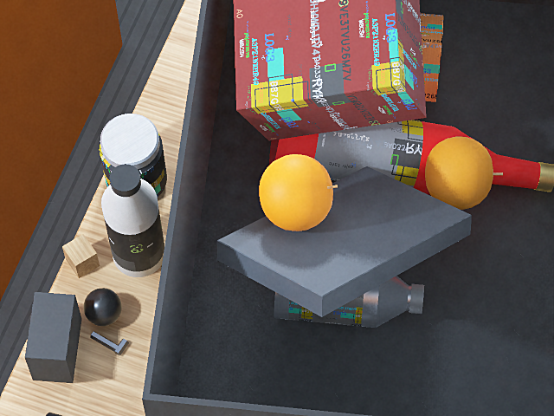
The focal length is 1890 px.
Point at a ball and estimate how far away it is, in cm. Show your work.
Location: (102, 307)
Endpoints: (83, 306), (121, 306)
Apparent size = 121 - 83 = 38 px
True size ~ 3.9 cm
Distance from the camera = focal length * true size / apparent size = 1890 * 3.9 / 38 = 194.0 cm
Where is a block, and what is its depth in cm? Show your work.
Location: (80, 256)
Endpoints: (71, 240), (90, 271)
Apparent size = sqrt((90 - 71)**2 + (271 - 240)**2) = 36 px
True size ~ 3.9 cm
Distance from the camera = focal length * true size / apparent size = 1890 * 3.9 / 36 = 204.8 cm
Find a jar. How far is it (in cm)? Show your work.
Location: (134, 149)
Endpoints: (101, 161), (162, 152)
Apparent size = sqrt((162 - 101)**2 + (161 - 152)**2) = 62 px
True size ~ 6.4 cm
Distance from the camera = focal length * true size / apparent size = 1890 * 6.4 / 62 = 195.1 cm
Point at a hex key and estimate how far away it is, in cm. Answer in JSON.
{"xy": [110, 343], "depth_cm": 196.4}
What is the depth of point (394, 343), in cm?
196.4
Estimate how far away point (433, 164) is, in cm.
191.9
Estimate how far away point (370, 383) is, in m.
1.95
